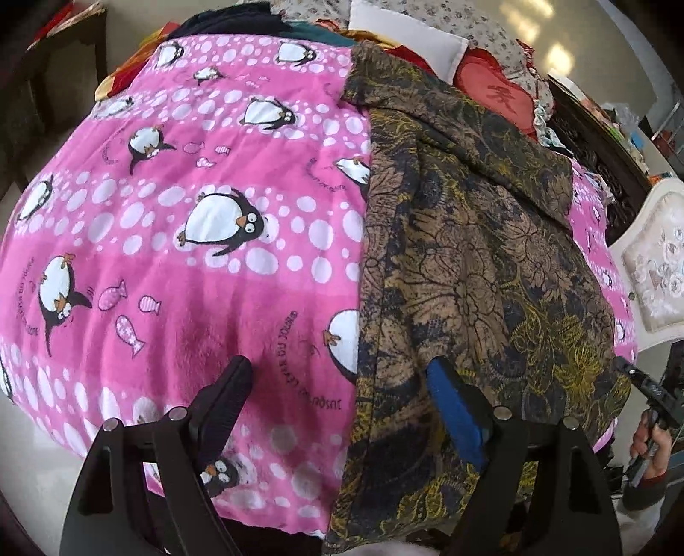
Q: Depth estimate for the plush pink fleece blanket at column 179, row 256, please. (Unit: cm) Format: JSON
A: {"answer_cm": 12.8}
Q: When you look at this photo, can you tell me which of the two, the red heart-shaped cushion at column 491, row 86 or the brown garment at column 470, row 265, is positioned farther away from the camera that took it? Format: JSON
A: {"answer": "red heart-shaped cushion"}
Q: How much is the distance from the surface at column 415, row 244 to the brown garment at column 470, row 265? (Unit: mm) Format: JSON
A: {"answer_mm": 47}
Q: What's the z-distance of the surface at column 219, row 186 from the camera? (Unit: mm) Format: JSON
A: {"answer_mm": 157}
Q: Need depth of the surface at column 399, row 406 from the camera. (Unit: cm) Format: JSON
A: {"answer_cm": 11.2}
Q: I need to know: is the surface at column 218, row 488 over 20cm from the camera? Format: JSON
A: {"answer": false}
